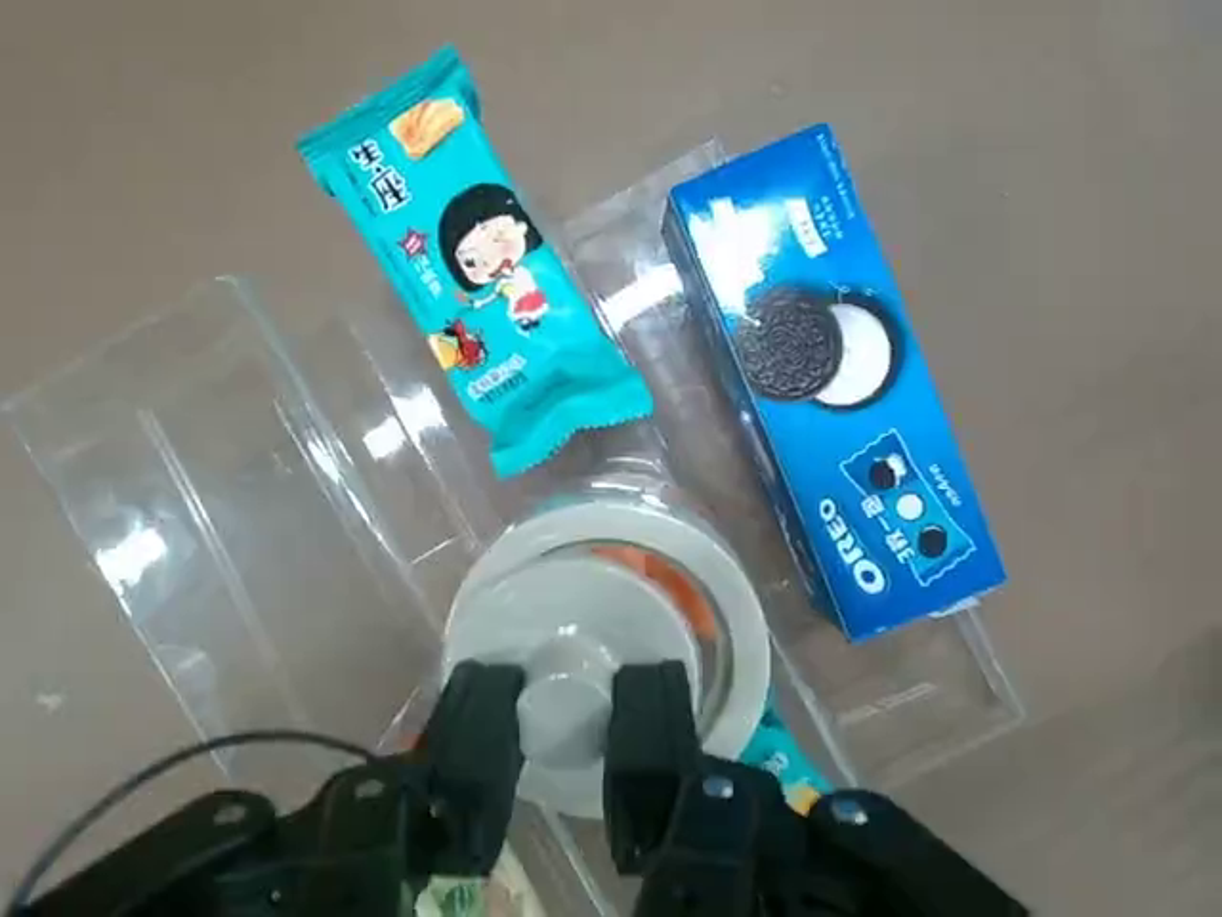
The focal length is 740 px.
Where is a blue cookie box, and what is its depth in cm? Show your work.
Location: (774, 218)
Edge pixels: (737, 160), (925, 615)
Apparent size = √((925 - 737)² + (615 - 160)²) = 492 px
True size ≈ 17.4 cm
Distance from the camera = focal length · true size / apparent size = 740 · 17.4 / 492 = 26.2 cm
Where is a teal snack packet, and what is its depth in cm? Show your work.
Location: (531, 363)
Edge pixels: (374, 96), (579, 429)
Apparent size = √((579 - 374)² + (429 - 96)²) = 391 px
True size ≈ 11.7 cm
Distance from the camera = focal length · true size / apparent size = 740 · 11.7 / 391 = 22.1 cm
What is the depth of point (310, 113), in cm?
33.6
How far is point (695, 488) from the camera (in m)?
0.345
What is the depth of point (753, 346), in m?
0.259
